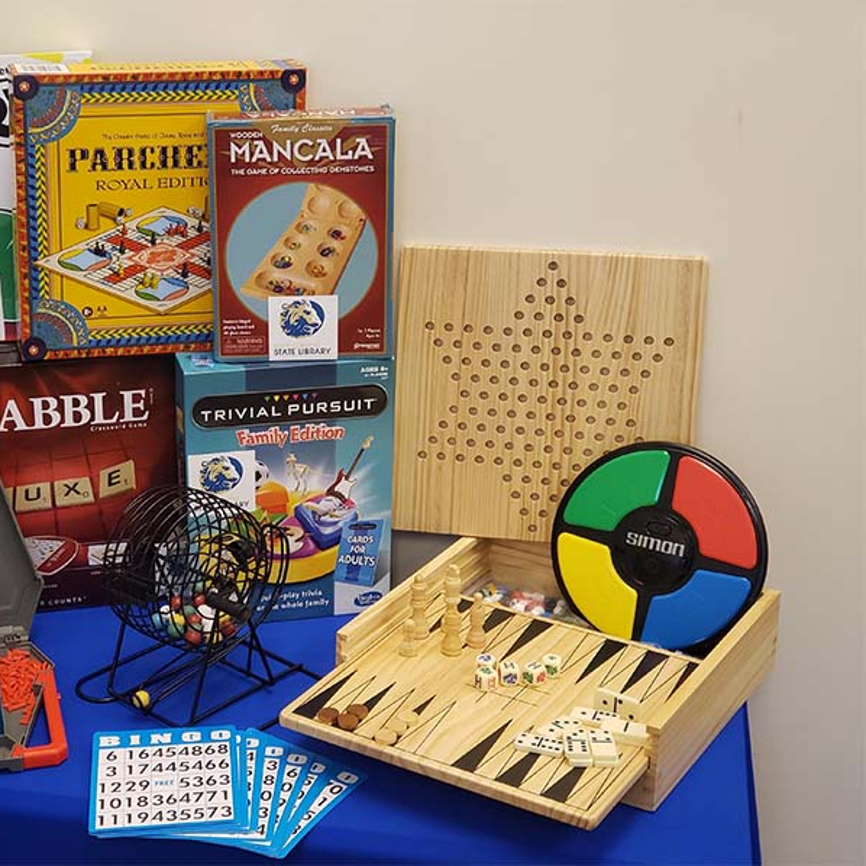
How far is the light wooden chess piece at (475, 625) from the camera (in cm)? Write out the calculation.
Edge pixels: (480, 595), (474, 648)
Real span ~ 6.7 cm
Span in the image = sqrt((480 - 474)**2 + (648 - 595)**2) = 53 px
Focal length ~ 1260 px
Distance = focal length * real span / span in the image = 1260 * 6.7 / 53 = 159.3 cm
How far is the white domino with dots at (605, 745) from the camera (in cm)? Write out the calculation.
Edge pixels: (603, 730), (603, 766)
Real span ~ 3.8 cm
Span in the image = 766 - 730 = 36 px
Distance = focal length * real span / span in the image = 1260 * 3.8 / 36 = 133.0 cm
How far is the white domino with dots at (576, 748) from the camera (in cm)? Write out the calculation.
Edge pixels: (578, 730), (578, 767)
Real span ~ 3.8 cm
Span in the image = 767 - 730 = 37 px
Distance = focal length * real span / span in the image = 1260 * 3.8 / 37 = 129.4 cm
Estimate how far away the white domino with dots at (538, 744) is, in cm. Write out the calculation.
Edge pixels: (514, 739), (564, 748)
Real span ~ 5.4 cm
Span in the image = sqrt((564 - 514)**2 + (748 - 739)**2) = 51 px
Distance = focal length * real span / span in the image = 1260 * 5.4 / 51 = 133.4 cm
